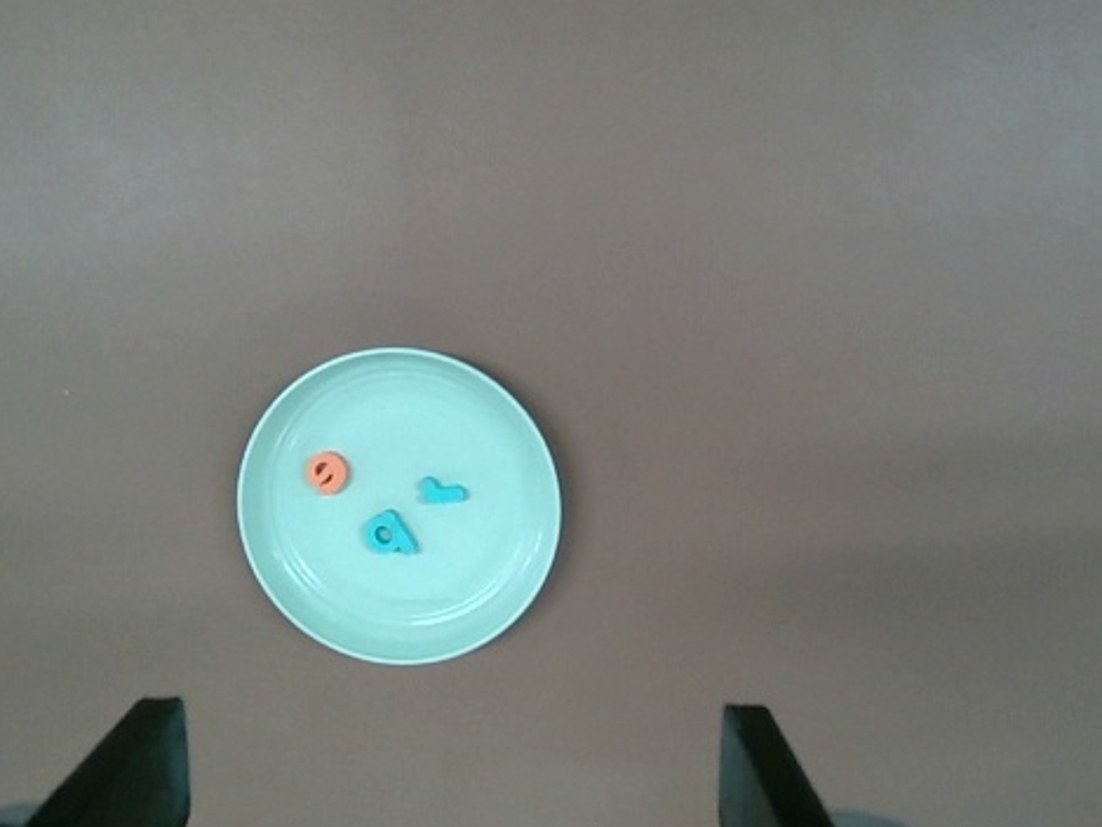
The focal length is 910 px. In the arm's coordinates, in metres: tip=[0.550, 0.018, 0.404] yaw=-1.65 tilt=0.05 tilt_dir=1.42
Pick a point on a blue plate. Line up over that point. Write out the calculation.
Blue plate: pixel (410, 565)
Spot straight below the gripper: (531, 422)
Gap right in the image ~ -0.079 m
Gap up in the image ~ -0.096 m
Image right, in the arm's axes = (cos(yaw), sin(yaw)) = (cos(-1.65), sin(-1.65)) = (-0.079, -0.997)
Image up, in the arm's axes = (-sin(yaw), cos(yaw)) = (0.997, -0.079)
Move = gap right * image right + gap up * image up = -0.079 * (-0.079, -0.997) + (-0.096) * (0.997, -0.079) = (-0.089, 0.086) m
New position = tip + move = (0.550, 0.018) + (-0.089, 0.086) = (0.461, 0.104) m
Distance to move = sqrt((-0.089)**2 + 0.086**2) = 0.124 m
Lined up to begin with (within 0.02 m)? 0.124 >= 0.02, so no
